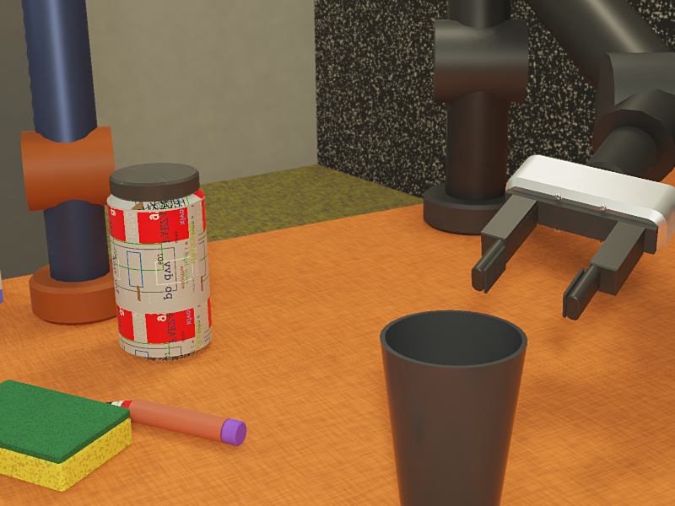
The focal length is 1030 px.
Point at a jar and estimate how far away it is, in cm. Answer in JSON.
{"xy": [159, 261], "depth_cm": 80.2}
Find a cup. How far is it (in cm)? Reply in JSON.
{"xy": [451, 404], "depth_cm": 55.6}
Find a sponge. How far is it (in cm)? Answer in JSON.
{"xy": [56, 434], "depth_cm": 66.3}
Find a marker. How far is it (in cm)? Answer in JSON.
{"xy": [186, 421], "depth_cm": 70.7}
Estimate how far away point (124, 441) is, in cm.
69.4
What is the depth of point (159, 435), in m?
0.716
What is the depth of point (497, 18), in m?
1.104
